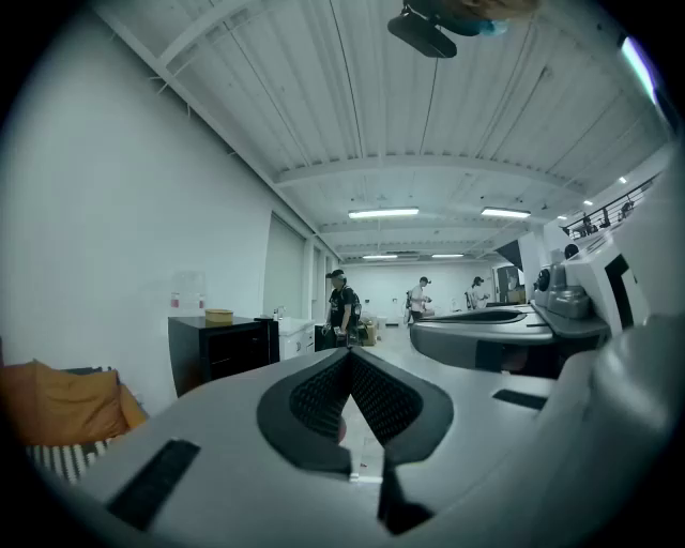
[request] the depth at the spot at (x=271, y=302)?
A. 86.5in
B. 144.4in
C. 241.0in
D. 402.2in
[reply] A. 86.5in
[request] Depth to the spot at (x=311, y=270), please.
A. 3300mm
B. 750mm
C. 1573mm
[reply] A. 3300mm
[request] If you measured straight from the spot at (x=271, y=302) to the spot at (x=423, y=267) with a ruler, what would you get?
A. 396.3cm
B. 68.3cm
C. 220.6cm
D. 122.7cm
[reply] A. 396.3cm
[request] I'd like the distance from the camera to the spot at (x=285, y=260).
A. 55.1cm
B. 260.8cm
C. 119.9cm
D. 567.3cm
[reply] B. 260.8cm
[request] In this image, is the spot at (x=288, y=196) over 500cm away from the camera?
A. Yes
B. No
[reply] B. No
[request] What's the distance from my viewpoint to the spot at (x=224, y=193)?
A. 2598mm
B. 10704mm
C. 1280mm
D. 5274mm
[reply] C. 1280mm
